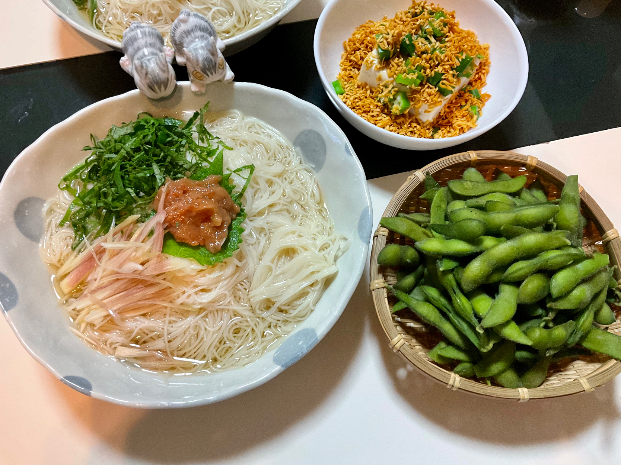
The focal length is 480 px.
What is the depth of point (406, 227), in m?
0.305
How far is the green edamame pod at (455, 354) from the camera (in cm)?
29.5
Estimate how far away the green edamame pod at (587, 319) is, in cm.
28.8
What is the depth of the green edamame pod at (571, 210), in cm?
29.5
